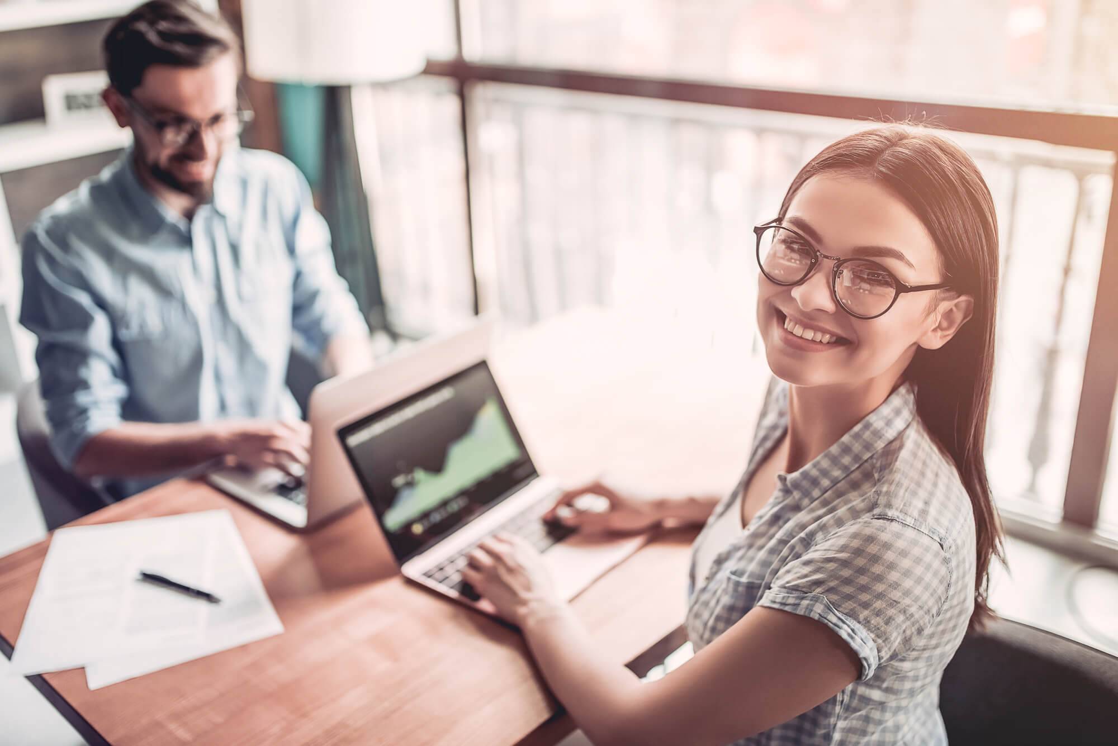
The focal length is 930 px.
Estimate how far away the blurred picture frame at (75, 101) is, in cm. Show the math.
Edges: (42, 85), (107, 85)
Real span across the view: about 20.9 cm
Apparent span = 107 - 42 = 65 px
Distance = focal length * real span / apparent span = 930 * 20.9 / 65 = 299.0 cm
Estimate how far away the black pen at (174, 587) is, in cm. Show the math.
Edges: (138, 574), (221, 600)
Real span across the view: about 12.8 cm
Apparent span = sqrt((221 - 138)^2 + (600 - 574)^2) = 87 px
Distance = focal length * real span / apparent span = 930 * 12.8 / 87 = 136.8 cm
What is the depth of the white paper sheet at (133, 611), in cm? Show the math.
Edges: (10, 659), (262, 583)
Real span across the view: about 38.1 cm
Apparent span = sqrt((262 - 10)^2 + (659 - 583)^2) = 263 px
Distance = focal length * real span / apparent span = 930 * 38.1 / 263 = 134.7 cm
